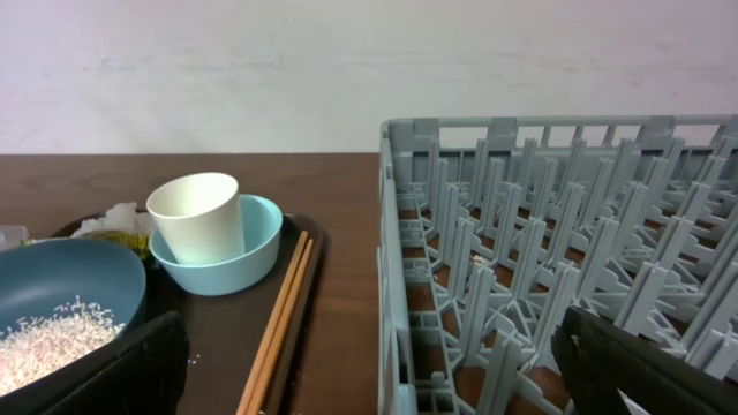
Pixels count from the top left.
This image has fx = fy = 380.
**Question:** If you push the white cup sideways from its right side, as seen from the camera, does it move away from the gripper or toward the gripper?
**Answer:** away from the gripper

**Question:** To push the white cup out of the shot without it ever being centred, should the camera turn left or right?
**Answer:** right

